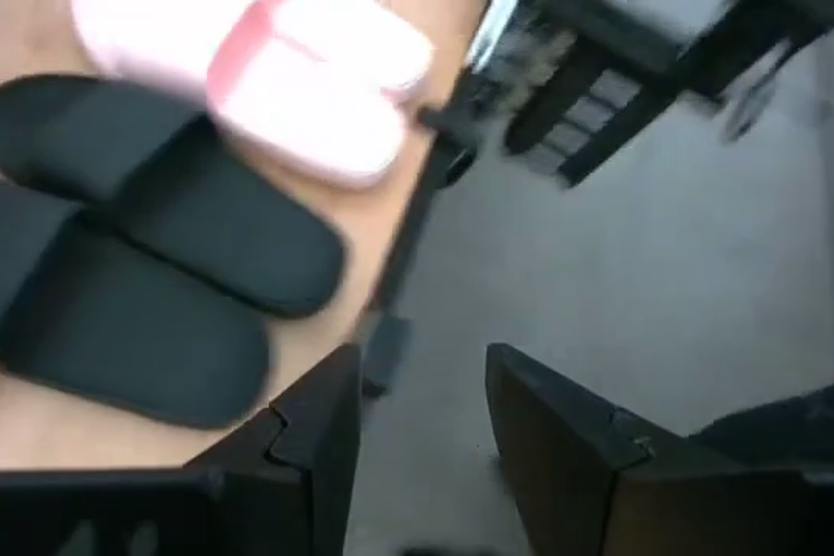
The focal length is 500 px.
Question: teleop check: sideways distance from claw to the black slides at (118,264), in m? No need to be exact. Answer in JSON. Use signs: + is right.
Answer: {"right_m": -0.16}

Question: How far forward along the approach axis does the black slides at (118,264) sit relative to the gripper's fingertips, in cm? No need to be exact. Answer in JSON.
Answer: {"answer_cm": 17}

